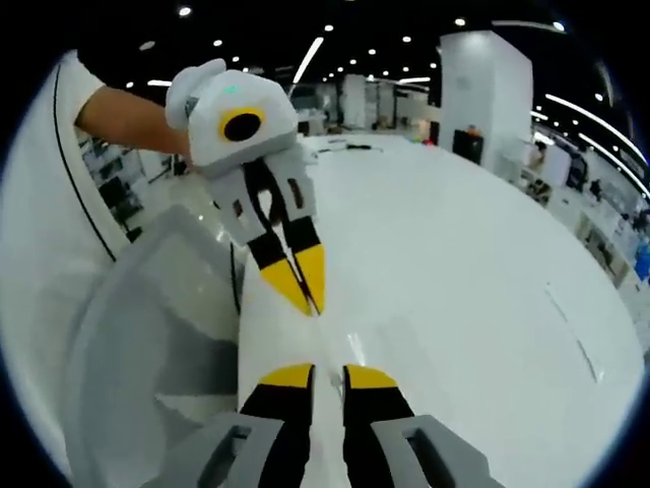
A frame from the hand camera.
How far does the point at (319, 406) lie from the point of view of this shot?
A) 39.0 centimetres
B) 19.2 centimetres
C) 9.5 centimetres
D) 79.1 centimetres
B)
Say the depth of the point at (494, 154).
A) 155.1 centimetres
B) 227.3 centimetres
A)
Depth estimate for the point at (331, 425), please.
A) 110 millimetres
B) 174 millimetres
B)
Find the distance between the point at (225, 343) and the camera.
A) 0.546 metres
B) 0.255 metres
B)
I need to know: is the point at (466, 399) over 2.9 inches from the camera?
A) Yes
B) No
A)
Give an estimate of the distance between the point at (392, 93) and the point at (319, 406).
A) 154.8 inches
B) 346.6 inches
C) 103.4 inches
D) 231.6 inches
D)
